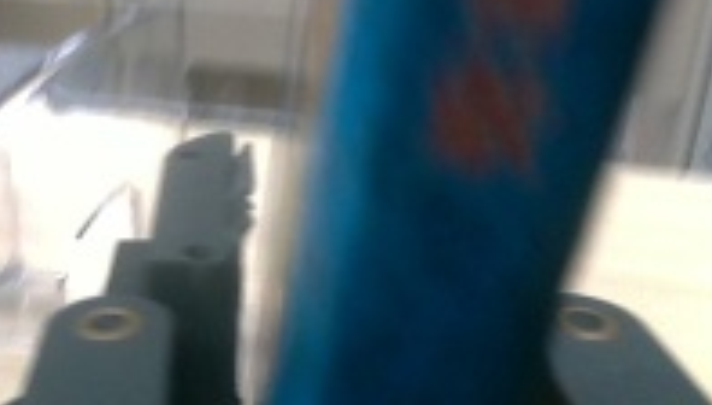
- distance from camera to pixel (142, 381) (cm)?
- Around 6.2cm
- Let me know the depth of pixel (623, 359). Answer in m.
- Around 0.074m
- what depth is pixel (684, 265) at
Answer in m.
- Around 0.369m
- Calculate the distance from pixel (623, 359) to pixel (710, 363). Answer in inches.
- Around 10.2in
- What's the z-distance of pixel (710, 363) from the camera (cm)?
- Around 30.8cm
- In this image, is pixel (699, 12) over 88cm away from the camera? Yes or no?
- Yes
